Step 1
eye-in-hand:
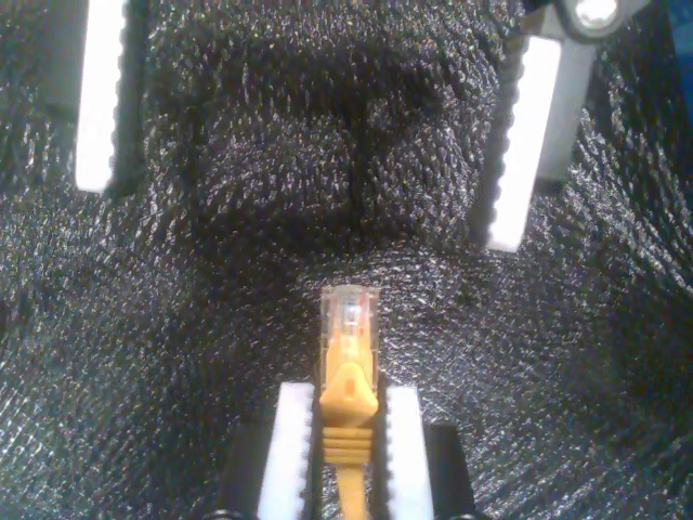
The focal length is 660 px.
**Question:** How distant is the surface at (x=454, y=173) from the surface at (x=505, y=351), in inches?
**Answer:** 5.0

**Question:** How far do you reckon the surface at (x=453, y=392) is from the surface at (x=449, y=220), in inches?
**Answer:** 4.6

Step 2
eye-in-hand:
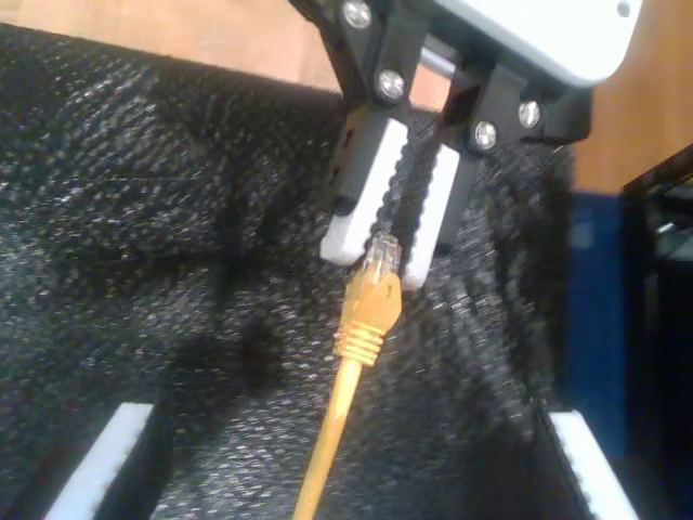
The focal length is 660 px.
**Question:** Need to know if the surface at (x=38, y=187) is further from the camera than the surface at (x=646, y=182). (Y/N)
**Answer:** N.

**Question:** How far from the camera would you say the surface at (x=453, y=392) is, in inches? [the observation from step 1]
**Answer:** 17.2

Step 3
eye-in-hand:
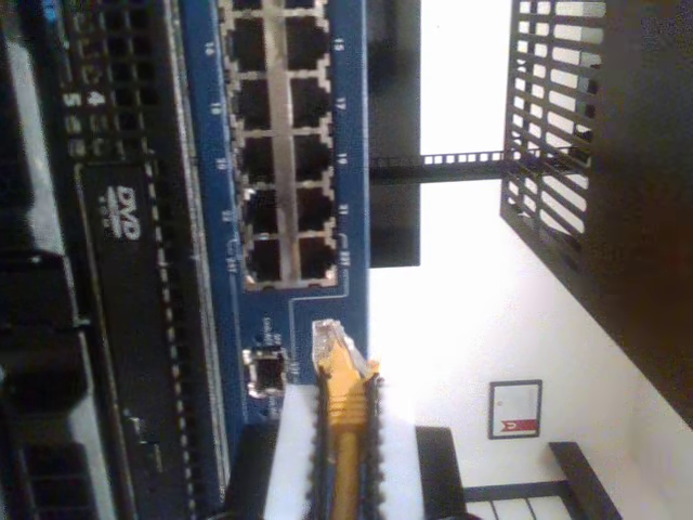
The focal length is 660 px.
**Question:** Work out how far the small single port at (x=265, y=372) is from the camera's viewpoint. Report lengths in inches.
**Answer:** 7.6

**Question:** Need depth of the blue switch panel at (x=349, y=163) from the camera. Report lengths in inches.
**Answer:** 6.8

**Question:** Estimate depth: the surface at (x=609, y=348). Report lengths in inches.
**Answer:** 123.0

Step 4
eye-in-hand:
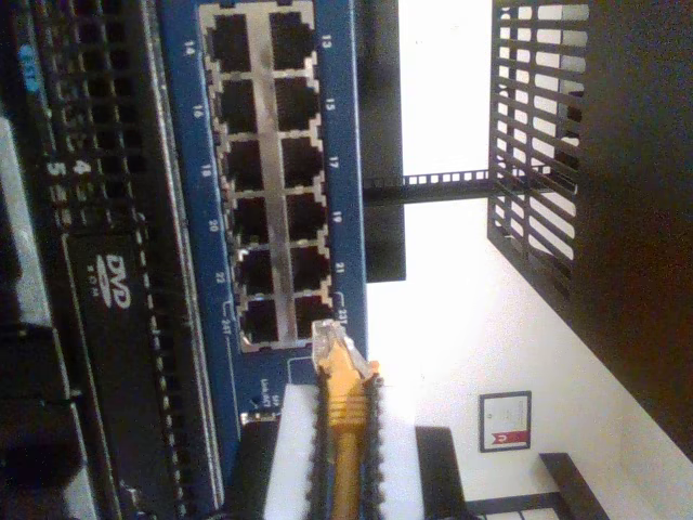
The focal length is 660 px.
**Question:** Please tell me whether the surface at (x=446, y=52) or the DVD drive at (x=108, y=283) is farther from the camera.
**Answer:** surface at (x=446, y=52)

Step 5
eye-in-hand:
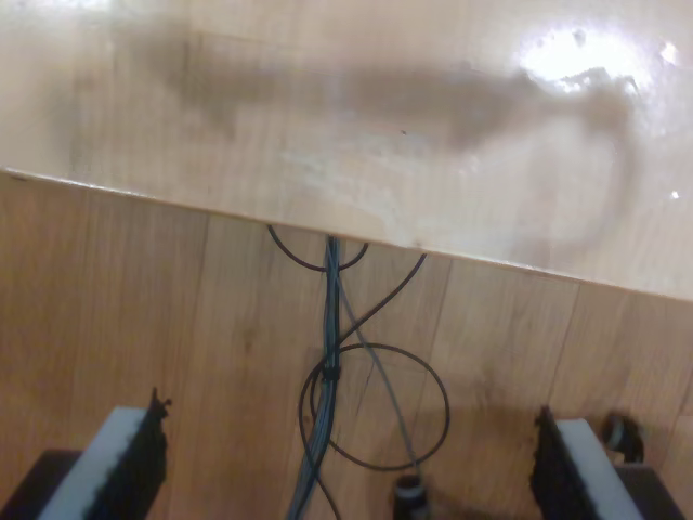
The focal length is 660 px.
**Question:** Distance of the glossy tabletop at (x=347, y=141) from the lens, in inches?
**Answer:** 9.7

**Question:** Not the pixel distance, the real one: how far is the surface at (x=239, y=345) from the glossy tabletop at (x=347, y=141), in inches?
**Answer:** 12.2

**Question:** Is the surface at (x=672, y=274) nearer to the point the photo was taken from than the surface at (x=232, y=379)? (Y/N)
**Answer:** Y.

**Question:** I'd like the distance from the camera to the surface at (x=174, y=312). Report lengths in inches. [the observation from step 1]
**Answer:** 17.2

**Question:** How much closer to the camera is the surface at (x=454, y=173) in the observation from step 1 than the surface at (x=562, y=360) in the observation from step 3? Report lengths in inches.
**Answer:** 107.2

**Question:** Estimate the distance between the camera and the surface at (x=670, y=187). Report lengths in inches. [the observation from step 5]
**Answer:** 9.4

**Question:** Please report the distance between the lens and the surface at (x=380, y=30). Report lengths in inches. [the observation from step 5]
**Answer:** 9.3

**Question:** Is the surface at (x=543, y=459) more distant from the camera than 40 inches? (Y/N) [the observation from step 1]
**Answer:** N.

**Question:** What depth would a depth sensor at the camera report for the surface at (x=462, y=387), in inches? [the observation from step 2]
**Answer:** 21.0

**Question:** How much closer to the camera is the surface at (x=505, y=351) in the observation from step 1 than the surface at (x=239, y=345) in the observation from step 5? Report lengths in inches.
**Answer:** 3.2

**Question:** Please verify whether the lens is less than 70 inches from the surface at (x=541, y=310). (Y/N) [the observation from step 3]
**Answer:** N.

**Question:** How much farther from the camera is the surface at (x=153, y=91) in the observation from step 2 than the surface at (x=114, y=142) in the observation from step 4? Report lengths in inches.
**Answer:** 14.9

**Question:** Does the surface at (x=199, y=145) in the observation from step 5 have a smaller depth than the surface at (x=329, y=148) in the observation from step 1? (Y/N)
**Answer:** Y.

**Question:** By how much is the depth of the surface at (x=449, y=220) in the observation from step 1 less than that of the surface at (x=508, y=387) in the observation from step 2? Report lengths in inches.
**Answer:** 3.6

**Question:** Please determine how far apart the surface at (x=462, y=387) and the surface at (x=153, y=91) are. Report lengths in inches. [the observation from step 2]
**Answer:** 13.4

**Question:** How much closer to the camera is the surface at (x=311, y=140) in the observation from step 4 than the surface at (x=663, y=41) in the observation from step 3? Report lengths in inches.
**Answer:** 6.0

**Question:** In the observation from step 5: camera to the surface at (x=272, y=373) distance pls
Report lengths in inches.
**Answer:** 20.6

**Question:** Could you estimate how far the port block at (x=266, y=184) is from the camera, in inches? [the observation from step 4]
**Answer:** 6.5

